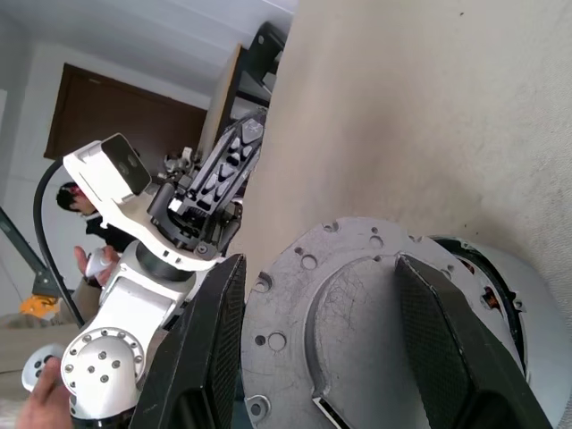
> The surface at x=525, y=80 and the surface at x=273, y=331: which is further from the camera?
The surface at x=525, y=80.
> Under 0.03 m from the camera, the surface at x=484, y=349? Reply YES or NO.
NO.
> Distance of the lid located at x=357, y=322 from the lens?
0.090 m.
> Give me the range from the camera to the surface at x=452, y=221.
0.189 m.
> Does the surface at x=443, y=44 appear deeper in the image than the surface at x=293, y=399? Reply YES or NO.
YES.
> Report the depth value at the surface at x=477, y=104.
0.194 m.
